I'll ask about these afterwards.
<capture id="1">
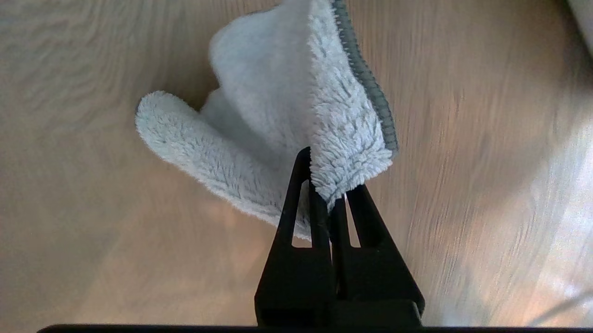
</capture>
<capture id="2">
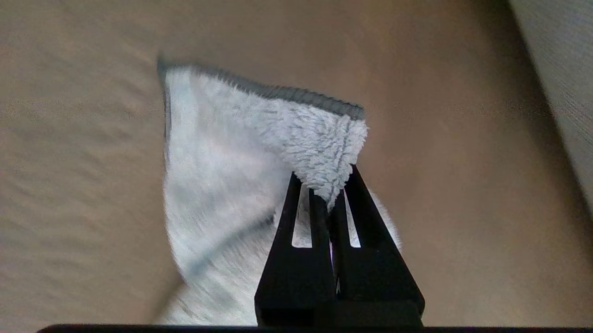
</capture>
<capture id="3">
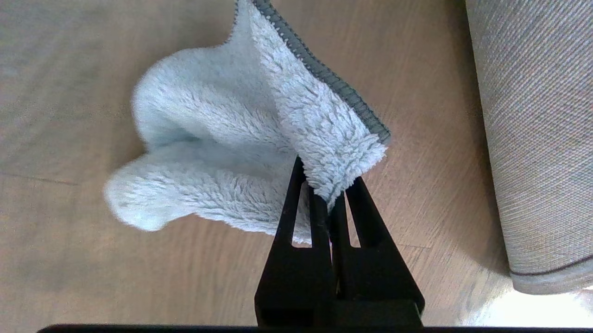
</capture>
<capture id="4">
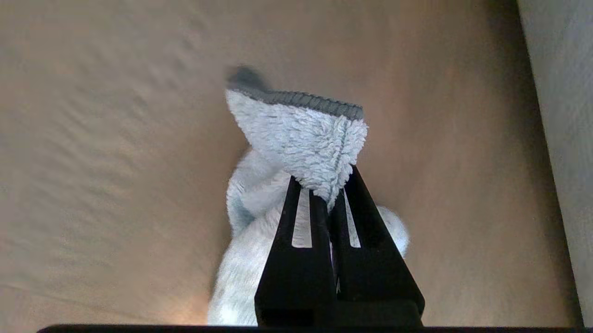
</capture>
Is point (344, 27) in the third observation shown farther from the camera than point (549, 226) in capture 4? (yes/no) No.
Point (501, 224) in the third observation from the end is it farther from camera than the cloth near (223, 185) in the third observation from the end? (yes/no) Yes.
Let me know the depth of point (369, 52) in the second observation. 219 millimeters.
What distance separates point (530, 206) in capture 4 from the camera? 305 millimeters.
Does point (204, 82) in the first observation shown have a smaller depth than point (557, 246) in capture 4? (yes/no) Yes.
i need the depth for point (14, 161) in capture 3 203 millimeters.
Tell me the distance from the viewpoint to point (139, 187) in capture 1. 273 millimeters.
